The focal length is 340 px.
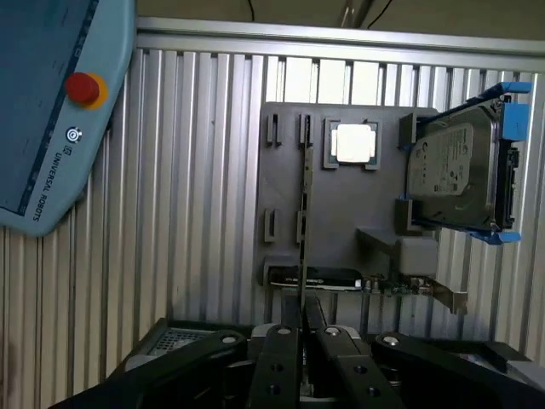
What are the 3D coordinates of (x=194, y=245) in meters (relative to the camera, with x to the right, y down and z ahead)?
(-0.092, 0.045, 0.401)

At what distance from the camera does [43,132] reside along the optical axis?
13.99 inches

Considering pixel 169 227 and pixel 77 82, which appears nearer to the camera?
pixel 77 82

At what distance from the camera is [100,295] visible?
0.40 m

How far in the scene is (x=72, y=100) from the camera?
0.35 meters

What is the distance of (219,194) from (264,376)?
328mm

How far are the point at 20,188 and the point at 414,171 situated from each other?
16.90 inches

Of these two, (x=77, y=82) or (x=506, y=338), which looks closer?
(x=77, y=82)

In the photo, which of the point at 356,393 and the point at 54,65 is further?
the point at 54,65

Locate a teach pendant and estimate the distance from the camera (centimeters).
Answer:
[46, 102], 35.4 centimeters

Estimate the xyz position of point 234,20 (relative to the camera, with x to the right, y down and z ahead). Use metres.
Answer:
(-0.133, -0.676, 1.194)

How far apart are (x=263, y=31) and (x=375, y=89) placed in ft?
0.48

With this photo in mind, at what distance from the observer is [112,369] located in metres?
0.41

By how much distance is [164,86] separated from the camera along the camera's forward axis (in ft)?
1.29

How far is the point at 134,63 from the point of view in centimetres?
39.0

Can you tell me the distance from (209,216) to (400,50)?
30.0 cm

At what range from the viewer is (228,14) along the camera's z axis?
1.19 metres

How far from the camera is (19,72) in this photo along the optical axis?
0.36 meters
